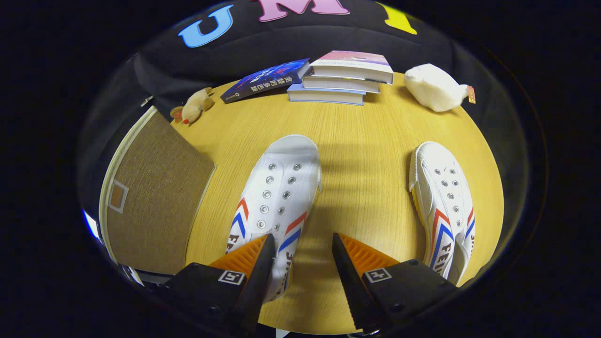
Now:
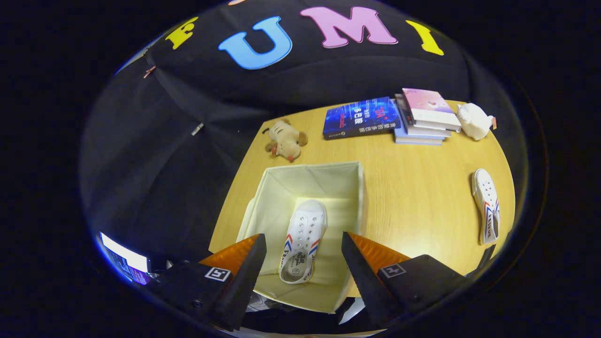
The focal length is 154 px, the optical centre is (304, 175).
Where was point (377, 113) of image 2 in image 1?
[279, 70]
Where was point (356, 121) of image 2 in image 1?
[252, 80]
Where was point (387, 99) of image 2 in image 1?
[305, 59]
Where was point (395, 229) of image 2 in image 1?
[228, 210]
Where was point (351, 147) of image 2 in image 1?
[240, 108]
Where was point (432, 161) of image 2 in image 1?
[334, 121]
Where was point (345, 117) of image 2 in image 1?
[250, 79]
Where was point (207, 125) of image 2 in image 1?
[156, 97]
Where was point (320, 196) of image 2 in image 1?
hidden
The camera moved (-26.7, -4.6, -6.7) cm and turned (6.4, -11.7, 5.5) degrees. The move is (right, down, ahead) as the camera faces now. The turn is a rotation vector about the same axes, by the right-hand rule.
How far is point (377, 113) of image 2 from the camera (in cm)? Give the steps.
Same point in image 1: (279, 70)
Lens distortion: too large to triangulate
Depth ≈ 43.0 cm
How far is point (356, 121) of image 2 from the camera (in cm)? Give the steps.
Same point in image 1: (252, 80)
Lens distortion: too large to triangulate
Depth ≈ 45.9 cm
